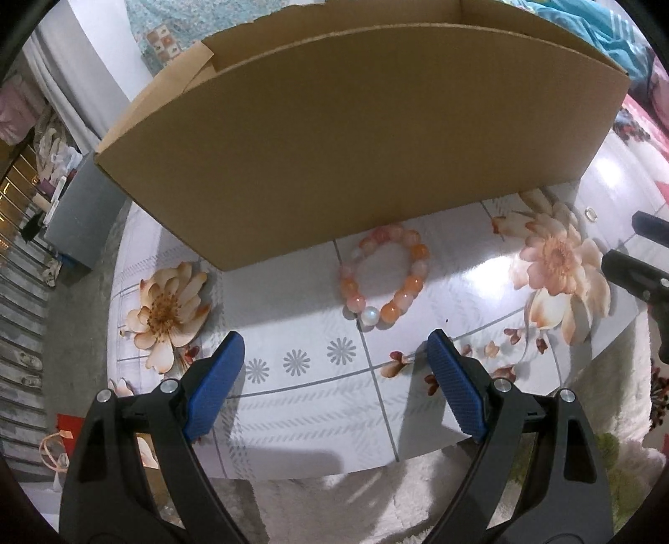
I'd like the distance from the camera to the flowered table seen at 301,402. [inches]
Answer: 4.6 inches
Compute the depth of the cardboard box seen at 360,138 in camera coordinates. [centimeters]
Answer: 8.7 centimeters
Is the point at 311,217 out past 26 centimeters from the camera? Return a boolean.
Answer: false
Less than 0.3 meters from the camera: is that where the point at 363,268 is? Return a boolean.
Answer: true
